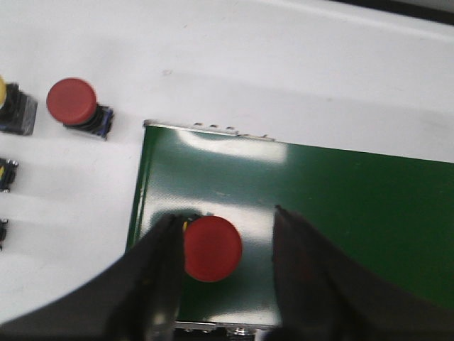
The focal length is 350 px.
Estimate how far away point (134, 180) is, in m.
0.345
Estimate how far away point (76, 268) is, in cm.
32.8
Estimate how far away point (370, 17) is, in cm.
40.6
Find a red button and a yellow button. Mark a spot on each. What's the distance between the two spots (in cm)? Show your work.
Red button: pixel (213, 248), depth ≈ 22.5 cm
Yellow button: pixel (2, 82), depth ≈ 28.3 cm
Difference across the image ≈ 21.0 cm
Depth difference = 28.3 - 22.5 = 5.8 cm
Distance = sqrt(difference across the image^2 + depth difference^2) = sqrt(21.0^2 + 5.8^2) = 21.8 cm
